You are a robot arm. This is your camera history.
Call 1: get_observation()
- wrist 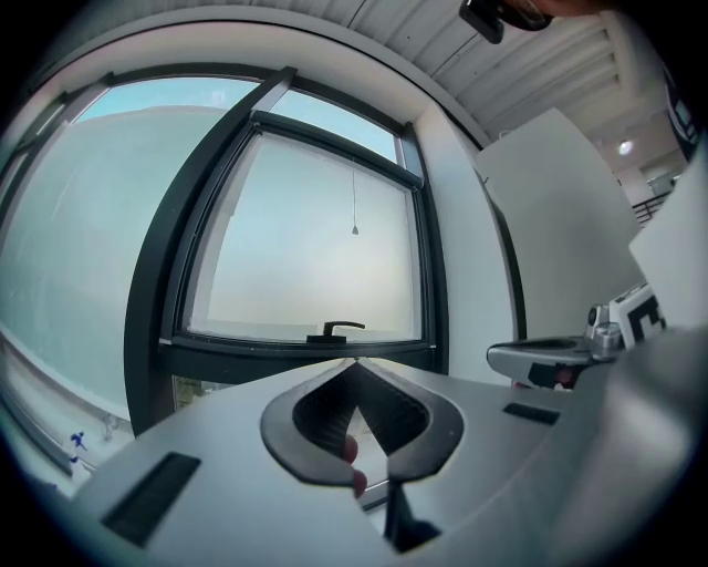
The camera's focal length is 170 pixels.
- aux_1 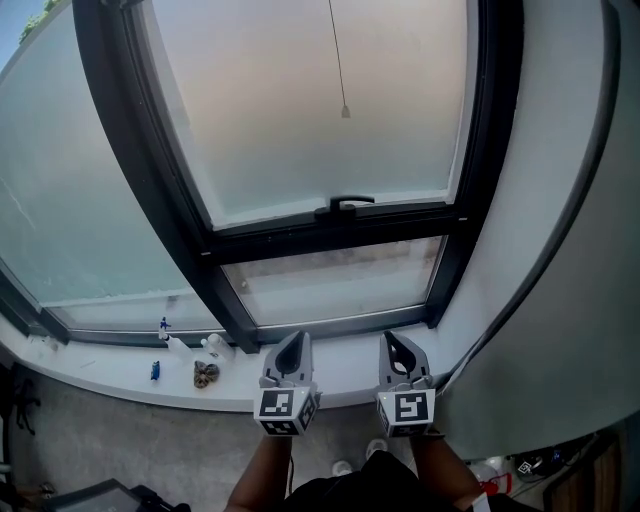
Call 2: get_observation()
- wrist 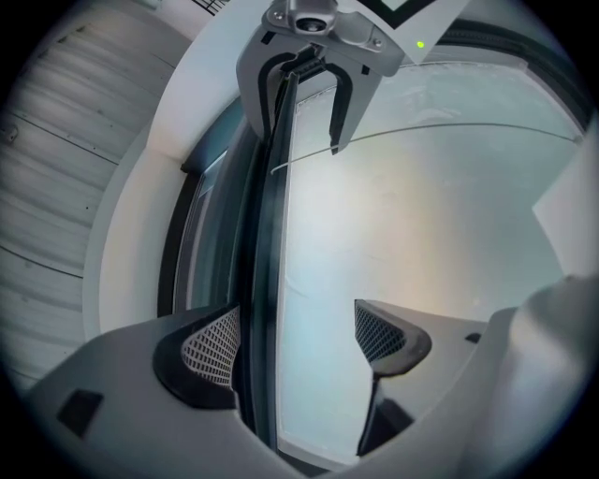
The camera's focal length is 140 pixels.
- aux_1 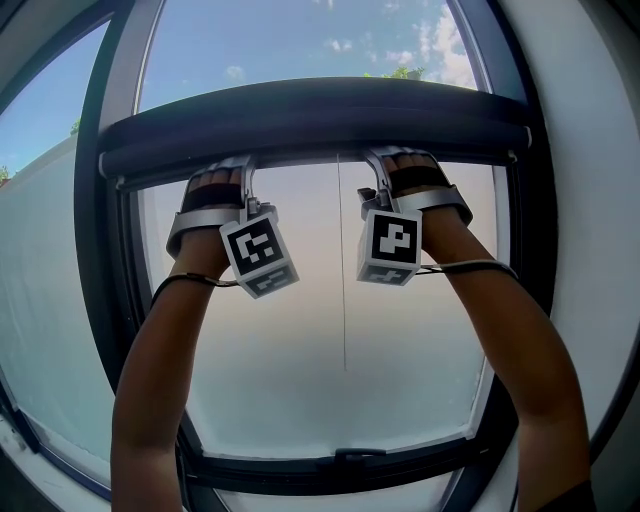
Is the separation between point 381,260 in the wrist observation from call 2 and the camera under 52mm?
no

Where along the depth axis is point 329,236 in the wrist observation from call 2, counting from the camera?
167mm

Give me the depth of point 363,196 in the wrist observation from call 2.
157mm

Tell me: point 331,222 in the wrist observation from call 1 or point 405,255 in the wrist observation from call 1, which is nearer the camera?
point 331,222 in the wrist observation from call 1

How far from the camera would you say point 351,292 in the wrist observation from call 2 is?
137mm

